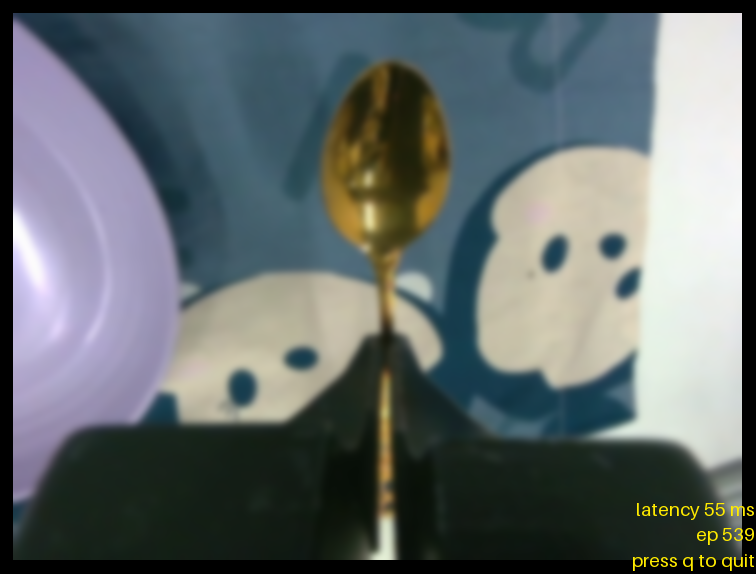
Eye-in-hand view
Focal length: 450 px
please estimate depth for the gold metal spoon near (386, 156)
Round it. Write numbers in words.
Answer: eleven centimetres
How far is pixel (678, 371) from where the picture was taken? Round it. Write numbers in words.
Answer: twenty-nine centimetres
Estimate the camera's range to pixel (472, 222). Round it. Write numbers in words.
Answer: twenty-one centimetres
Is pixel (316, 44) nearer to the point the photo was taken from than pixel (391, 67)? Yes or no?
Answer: no
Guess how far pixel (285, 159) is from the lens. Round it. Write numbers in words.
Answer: eighteen centimetres
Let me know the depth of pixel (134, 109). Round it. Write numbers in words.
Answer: sixteen centimetres
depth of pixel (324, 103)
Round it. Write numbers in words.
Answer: seventeen centimetres
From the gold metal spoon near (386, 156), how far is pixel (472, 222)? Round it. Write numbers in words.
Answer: ten centimetres
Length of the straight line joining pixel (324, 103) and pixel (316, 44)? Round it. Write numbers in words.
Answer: two centimetres
